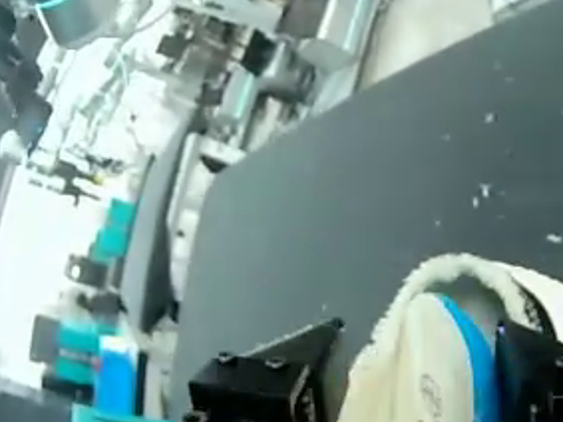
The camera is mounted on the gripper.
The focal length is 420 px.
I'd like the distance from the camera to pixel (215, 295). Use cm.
about 48.8 cm
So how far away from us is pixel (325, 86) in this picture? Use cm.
about 204.2 cm
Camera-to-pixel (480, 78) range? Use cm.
about 19.6 cm
